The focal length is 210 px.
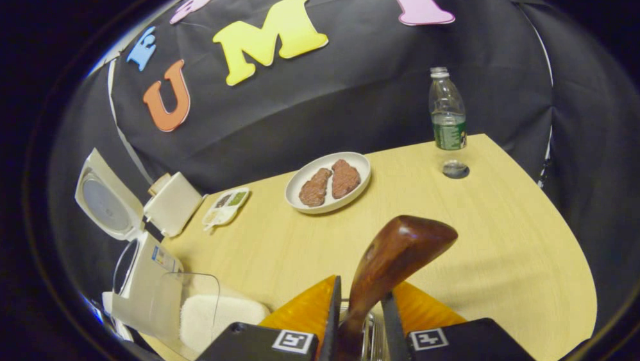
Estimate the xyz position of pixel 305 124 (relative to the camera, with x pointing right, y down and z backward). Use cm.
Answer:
(-4.8, -19.4, -61.0)

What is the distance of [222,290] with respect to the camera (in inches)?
12.04

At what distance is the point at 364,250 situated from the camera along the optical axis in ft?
0.91

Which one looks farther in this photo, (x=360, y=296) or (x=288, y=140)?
(x=288, y=140)

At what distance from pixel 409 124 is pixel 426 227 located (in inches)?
22.14

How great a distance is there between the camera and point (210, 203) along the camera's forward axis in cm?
68.2

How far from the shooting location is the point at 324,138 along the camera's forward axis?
0.62 metres

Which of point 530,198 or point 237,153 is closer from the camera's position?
point 530,198

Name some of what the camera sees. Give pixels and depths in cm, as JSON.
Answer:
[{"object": "table", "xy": [508, 251], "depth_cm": 15.9}]

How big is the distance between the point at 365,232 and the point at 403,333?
9.79 inches

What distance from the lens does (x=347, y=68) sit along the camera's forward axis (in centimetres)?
49.6

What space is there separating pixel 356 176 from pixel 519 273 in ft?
1.17

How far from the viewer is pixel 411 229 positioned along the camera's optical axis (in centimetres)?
7.0

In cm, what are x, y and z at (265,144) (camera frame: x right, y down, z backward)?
(-18.7, -13.9, -67.2)

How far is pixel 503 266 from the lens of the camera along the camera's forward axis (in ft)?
0.49

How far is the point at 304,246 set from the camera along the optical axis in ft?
1.09

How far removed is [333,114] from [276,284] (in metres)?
0.51

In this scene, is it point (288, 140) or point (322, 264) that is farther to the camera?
point (288, 140)
